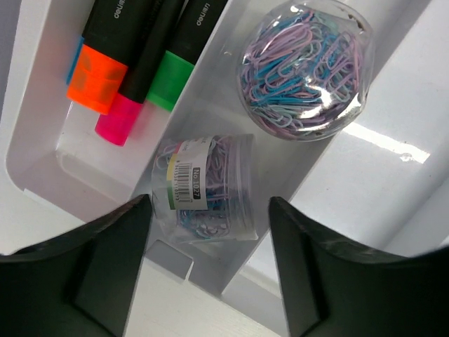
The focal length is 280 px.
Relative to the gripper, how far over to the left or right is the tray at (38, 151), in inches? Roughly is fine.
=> Left: 5 in.
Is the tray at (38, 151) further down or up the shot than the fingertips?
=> Up.
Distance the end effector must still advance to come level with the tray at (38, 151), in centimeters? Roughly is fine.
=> 5 cm.
